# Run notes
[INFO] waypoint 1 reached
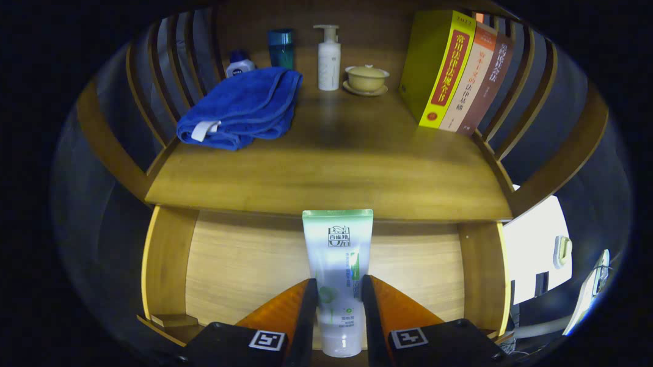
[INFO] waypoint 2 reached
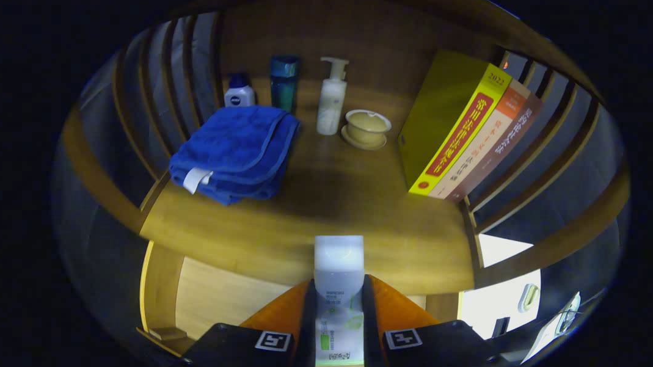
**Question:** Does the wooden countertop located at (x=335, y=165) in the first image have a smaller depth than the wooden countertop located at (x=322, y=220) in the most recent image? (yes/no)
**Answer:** yes

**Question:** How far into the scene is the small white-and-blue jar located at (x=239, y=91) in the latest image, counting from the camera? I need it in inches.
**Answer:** 14.7 in

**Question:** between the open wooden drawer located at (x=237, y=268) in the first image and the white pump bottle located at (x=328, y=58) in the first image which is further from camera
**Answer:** the white pump bottle

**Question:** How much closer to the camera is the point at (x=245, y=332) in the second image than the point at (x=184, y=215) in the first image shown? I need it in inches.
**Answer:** 9.5 in

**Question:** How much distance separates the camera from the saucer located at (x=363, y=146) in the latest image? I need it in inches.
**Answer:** 16.6 in

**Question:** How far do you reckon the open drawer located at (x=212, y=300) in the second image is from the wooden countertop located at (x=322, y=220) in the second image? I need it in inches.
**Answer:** 12.6 in

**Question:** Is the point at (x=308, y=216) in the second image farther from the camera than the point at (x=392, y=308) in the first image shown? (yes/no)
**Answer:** yes

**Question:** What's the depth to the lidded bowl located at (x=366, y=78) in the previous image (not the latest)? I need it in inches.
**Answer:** 14.1 in

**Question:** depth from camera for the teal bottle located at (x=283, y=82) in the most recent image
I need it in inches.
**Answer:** 14.0 in

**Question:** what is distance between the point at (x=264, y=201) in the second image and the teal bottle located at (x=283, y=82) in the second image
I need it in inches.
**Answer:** 10.9 in

